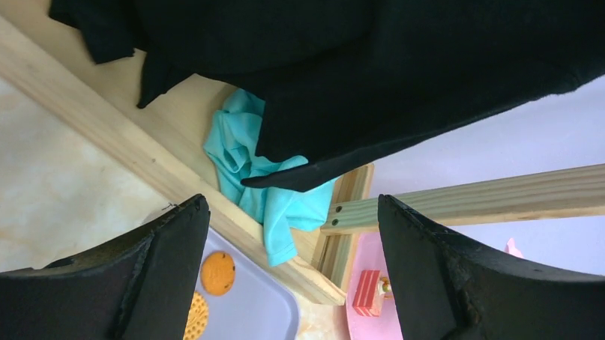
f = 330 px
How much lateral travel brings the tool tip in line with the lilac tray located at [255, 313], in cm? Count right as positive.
-4
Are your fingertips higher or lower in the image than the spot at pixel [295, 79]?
lower
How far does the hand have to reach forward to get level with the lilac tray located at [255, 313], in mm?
21
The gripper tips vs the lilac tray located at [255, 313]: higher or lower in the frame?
higher
